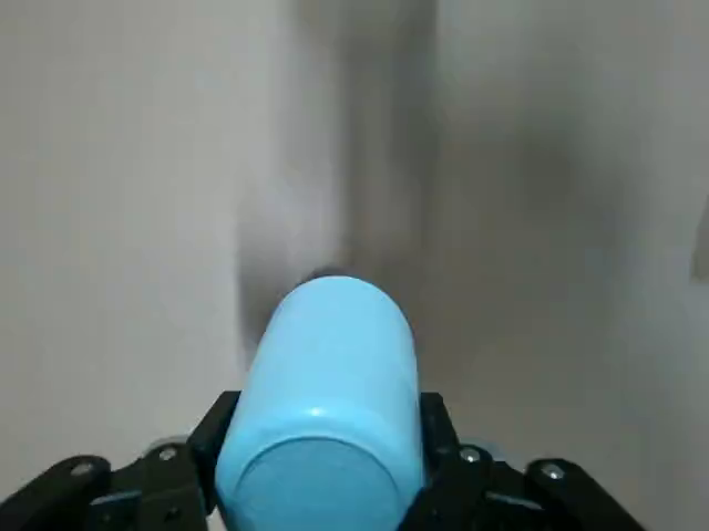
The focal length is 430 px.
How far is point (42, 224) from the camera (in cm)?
20.3
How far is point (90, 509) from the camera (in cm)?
9.3
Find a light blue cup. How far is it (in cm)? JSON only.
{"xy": [321, 454], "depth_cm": 10.6}
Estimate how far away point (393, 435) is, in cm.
11.0
